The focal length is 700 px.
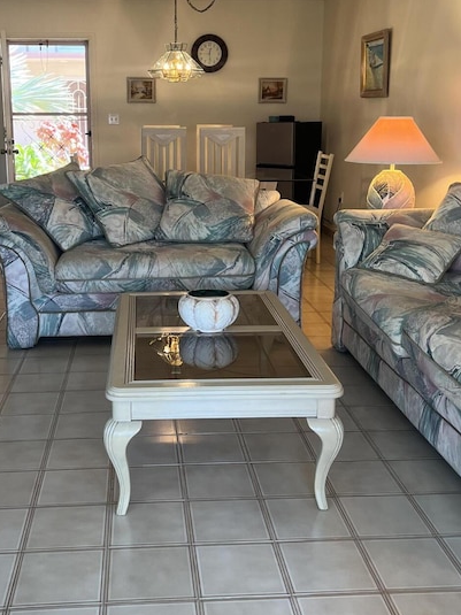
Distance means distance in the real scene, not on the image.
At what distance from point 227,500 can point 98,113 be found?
213 inches

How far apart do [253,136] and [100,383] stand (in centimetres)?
456

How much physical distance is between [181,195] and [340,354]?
1.35 metres

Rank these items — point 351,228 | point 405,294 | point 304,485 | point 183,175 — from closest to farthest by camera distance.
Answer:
point 304,485 → point 405,294 → point 351,228 → point 183,175

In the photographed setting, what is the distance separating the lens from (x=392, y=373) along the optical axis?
9.35ft

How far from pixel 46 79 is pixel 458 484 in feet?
19.8

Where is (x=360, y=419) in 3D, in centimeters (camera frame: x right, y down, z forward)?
(52, 44, 289)

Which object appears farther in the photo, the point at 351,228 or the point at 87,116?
the point at 87,116

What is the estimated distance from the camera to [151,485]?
2.36 metres

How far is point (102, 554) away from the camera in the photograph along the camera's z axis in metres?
1.99

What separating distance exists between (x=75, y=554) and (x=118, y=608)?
26cm

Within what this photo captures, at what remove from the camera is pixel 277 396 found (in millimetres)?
2088

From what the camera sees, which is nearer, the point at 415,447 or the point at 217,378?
the point at 217,378

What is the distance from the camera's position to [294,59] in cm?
694

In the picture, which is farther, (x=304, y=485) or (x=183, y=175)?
(x=183, y=175)

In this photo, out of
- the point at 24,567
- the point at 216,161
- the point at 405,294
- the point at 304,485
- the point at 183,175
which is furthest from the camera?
the point at 216,161

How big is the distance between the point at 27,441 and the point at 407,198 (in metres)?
2.69

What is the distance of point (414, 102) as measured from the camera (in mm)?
4725

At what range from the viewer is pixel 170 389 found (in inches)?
81.3

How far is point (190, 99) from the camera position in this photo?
6946 mm

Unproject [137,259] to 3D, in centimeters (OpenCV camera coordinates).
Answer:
(-49, -26, 367)

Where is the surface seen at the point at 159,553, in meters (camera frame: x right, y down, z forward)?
(-0.20, 0.68, 2.01)

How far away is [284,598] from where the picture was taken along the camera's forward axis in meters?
1.86
